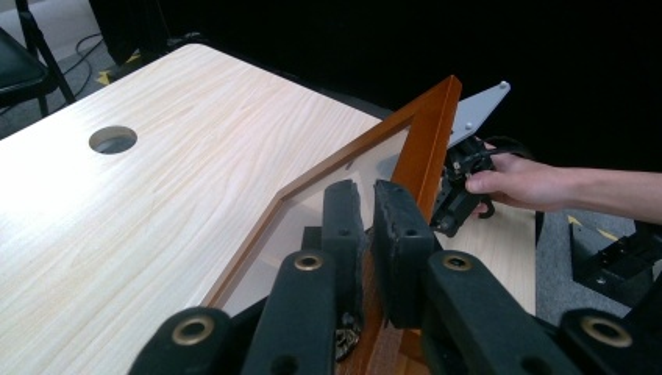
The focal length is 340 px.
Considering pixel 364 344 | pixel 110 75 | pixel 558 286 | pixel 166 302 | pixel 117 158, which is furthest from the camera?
pixel 558 286

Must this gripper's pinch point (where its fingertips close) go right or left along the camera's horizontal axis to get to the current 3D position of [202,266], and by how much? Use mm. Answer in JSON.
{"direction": "left", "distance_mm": 133}

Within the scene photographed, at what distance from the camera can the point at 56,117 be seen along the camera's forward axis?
404 mm

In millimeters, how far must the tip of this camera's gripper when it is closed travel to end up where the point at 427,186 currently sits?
30

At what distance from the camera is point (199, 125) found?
446 millimetres

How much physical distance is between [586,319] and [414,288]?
3.3cm

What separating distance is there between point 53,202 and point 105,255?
0.086 meters

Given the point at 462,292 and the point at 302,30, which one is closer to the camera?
the point at 462,292

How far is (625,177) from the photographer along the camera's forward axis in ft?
1.150

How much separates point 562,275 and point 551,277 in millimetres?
55

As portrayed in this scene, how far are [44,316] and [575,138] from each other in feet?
2.871

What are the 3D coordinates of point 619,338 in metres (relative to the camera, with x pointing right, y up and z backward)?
(0.047, -0.025, -0.055)

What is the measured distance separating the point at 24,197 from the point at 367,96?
2.294 feet

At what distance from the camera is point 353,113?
533mm

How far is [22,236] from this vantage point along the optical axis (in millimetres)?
306

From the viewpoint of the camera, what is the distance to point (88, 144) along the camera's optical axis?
38.7cm

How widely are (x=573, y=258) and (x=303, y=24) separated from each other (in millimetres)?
1382

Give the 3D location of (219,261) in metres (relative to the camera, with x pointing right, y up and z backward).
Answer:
(-0.109, -0.072, -0.330)

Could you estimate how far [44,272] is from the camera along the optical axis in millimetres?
289

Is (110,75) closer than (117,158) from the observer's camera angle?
No

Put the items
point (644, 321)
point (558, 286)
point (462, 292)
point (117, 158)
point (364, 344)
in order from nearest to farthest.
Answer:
point (462, 292) < point (364, 344) < point (117, 158) < point (644, 321) < point (558, 286)

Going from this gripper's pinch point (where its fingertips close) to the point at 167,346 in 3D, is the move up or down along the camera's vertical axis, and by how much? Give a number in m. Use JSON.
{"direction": "down", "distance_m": 0.018}

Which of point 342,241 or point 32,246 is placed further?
point 32,246

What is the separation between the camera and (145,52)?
1062 millimetres

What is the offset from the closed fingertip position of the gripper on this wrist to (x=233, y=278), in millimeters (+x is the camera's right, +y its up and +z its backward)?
(-94, -72, -180)

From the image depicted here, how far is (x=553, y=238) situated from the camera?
1.441 meters

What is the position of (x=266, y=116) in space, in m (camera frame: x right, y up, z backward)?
(-0.093, 0.102, -0.487)
